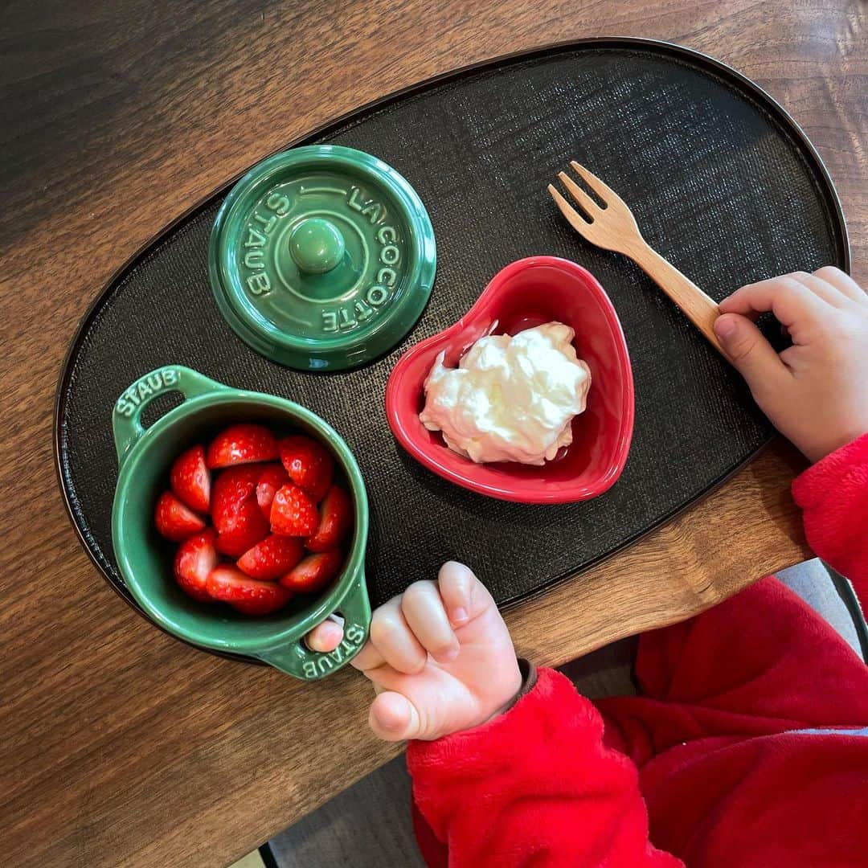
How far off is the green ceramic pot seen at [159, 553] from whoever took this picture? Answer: Roughly 393 mm.
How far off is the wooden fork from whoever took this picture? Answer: Roughly 439 mm.
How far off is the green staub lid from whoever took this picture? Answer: Roughly 405 mm.
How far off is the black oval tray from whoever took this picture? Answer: Roughly 446 mm.
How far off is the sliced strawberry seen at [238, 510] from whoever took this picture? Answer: Roughly 393 mm.
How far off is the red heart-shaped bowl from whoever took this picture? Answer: Roughly 436 mm.
